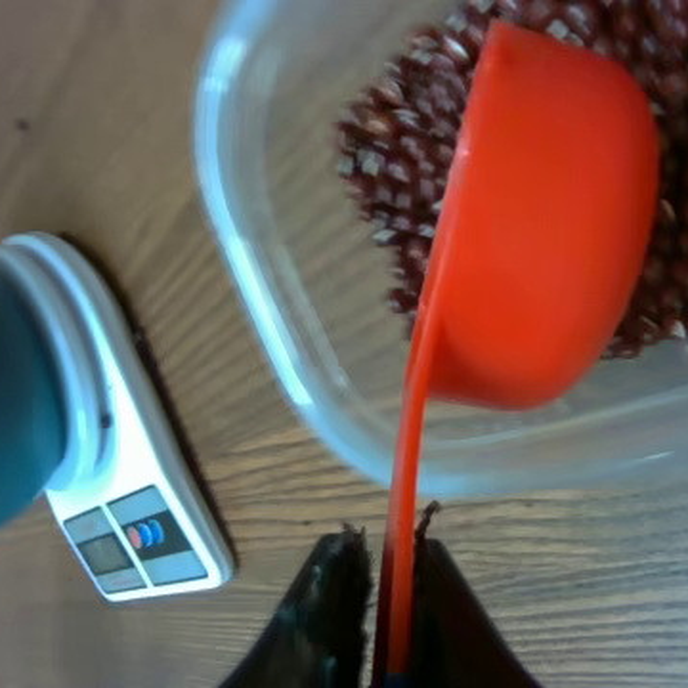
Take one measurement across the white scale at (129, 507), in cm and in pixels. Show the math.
Actual span ≈ 20.7 cm
Edges: (10, 240), (168, 592)
Span in the image = sqrt((168 - 10)^2 + (592 - 240)^2) = 386 px
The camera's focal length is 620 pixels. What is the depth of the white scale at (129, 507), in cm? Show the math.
Depth = focal length * actual span / span in the image = 620 * 20.7 / 386 = 33.2 cm
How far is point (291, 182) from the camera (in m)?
0.236
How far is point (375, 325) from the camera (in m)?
0.227
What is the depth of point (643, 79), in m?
0.134
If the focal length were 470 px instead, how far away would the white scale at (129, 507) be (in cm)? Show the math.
Depth = focal length * actual span / span in the image = 470 * 20.7 / 386 = 25.2 cm
